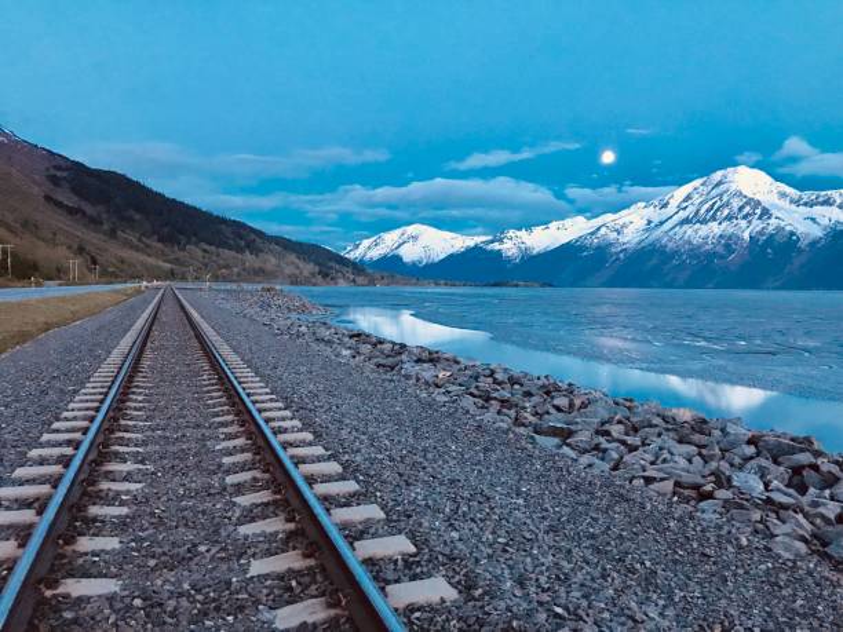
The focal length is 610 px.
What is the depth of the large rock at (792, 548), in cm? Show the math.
Opposite edges: (770, 540), (807, 554)
Physical span: about 37.8 cm
Apparent span = sqrt((807 - 770)^2 + (554 - 540)^2) = 40 px
Distance from the camera = focal length * physical span / apparent span = 610 * 37.8 / 40 = 576.5 cm
